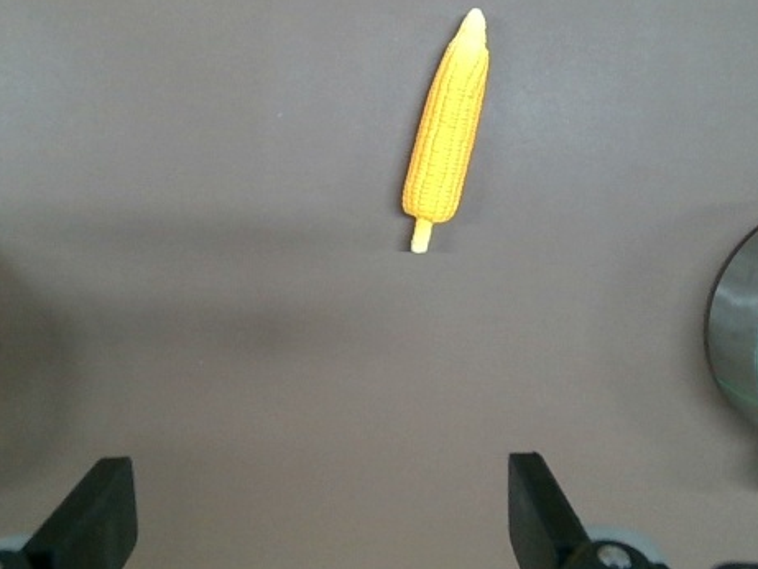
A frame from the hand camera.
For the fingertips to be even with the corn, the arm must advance 379 millimetres.
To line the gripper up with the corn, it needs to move 80 millimetres right.
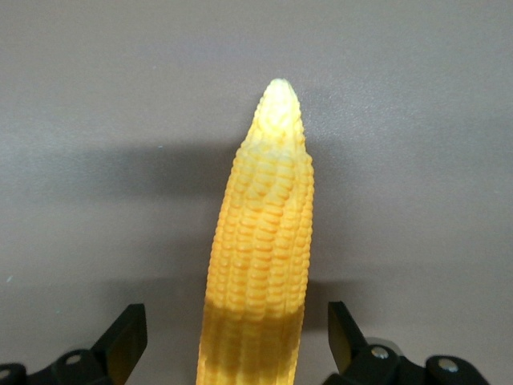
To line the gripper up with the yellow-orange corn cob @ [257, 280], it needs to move 10 millimetres right.
